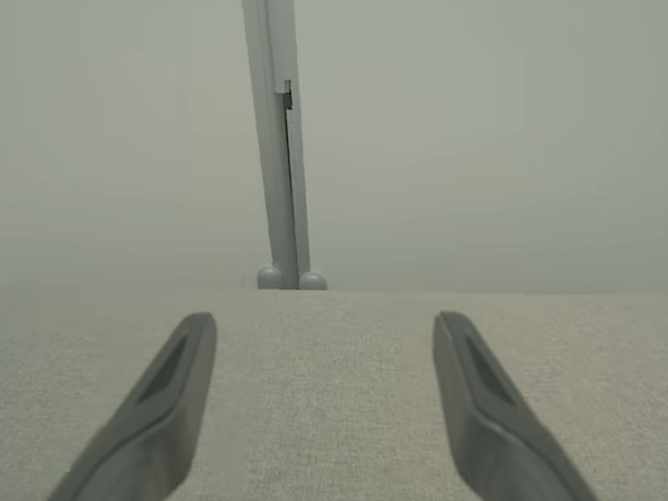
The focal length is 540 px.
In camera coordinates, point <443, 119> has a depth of 67.6 centimeters.
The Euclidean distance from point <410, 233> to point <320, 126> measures 18.7 centimeters.
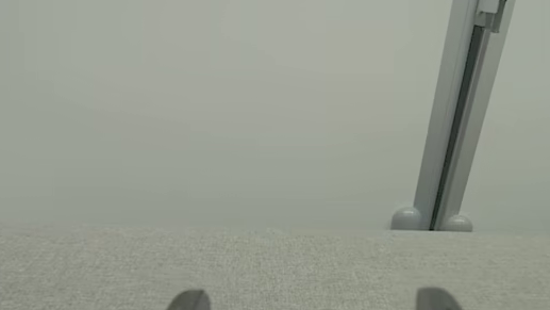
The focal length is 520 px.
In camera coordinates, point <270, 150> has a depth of 68.5 centimeters.
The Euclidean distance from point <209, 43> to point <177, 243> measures 34.4 centimeters.
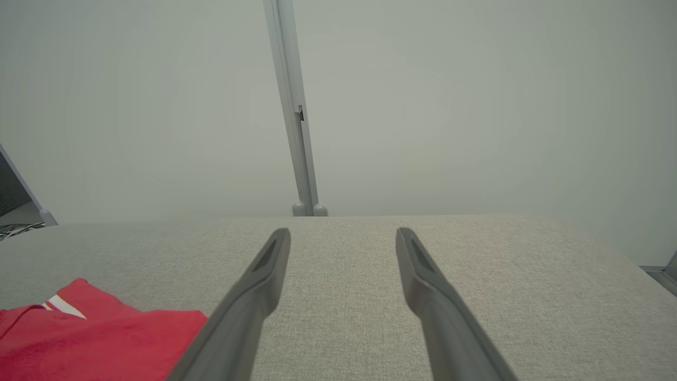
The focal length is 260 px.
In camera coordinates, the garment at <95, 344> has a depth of 19.7 centimeters.
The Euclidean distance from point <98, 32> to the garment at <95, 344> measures 78.8 centimeters.
